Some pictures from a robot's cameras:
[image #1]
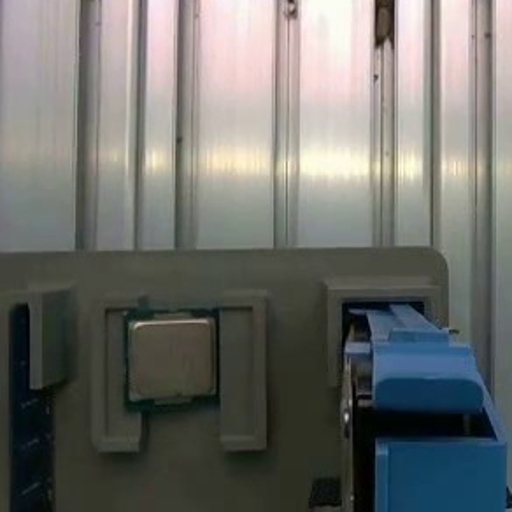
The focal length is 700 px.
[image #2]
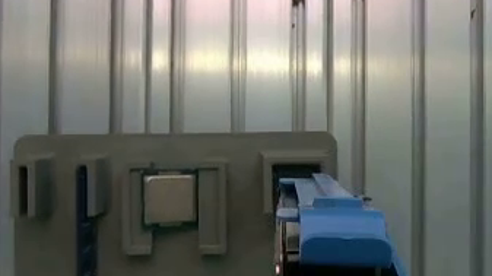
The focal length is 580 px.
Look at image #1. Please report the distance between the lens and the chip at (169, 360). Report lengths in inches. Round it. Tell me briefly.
Approximately 10 in.
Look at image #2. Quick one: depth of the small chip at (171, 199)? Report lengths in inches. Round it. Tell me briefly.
Maybe 14 in.
